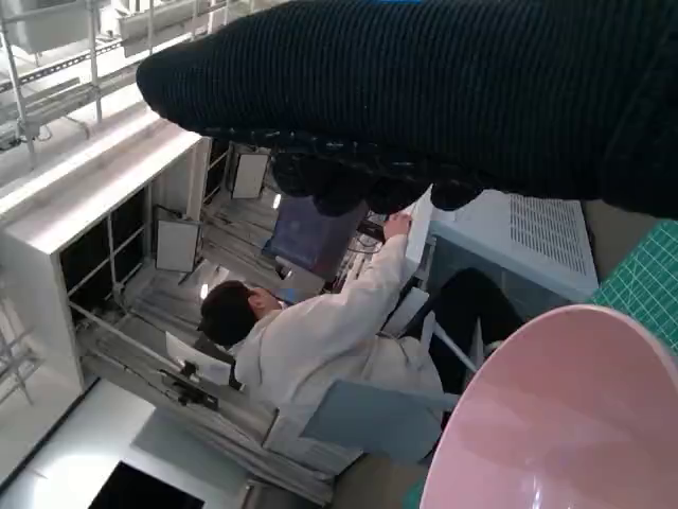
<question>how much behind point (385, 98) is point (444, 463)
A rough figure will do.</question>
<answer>Around 20 centimetres, I think.</answer>
